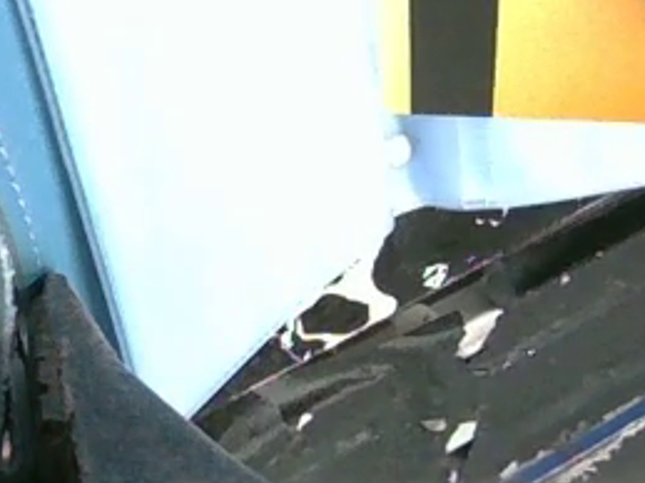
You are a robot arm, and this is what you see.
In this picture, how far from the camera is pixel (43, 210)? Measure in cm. 13 cm
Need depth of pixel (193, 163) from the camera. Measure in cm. 15 cm
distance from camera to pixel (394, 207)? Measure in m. 0.20 m
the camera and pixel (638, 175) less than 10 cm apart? No
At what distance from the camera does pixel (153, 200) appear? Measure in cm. 15 cm
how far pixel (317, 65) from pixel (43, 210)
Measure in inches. 2 in
